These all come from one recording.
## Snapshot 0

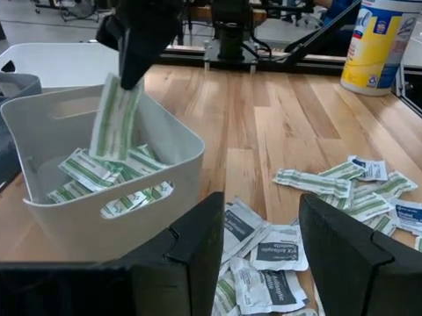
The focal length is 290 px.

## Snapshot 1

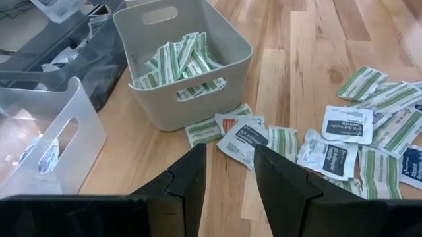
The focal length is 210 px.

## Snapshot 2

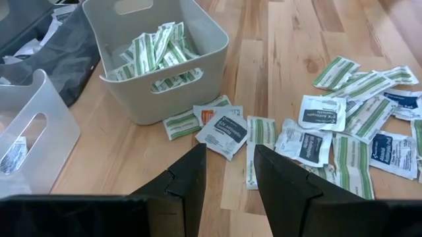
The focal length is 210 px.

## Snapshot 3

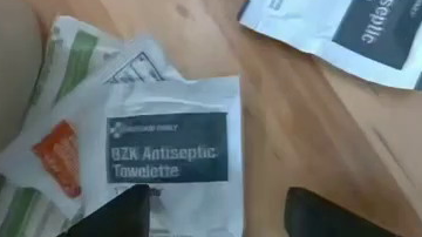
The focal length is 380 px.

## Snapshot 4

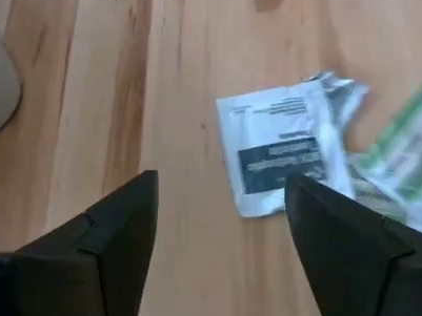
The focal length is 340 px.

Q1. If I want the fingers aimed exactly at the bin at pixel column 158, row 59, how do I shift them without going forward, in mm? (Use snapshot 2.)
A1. 82 mm left / 36 mm up.

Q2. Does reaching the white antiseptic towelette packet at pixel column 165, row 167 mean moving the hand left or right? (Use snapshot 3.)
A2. Left.

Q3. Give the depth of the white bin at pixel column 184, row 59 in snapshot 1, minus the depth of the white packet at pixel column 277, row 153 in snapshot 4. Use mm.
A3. 139 mm.

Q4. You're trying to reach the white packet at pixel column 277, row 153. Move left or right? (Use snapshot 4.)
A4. Right.

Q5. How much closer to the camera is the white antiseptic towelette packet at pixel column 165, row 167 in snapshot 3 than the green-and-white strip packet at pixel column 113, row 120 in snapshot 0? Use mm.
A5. 189 mm.

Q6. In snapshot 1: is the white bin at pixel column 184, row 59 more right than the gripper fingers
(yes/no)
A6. No.

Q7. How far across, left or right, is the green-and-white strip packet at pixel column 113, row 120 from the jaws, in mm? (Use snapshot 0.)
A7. 147 mm left.

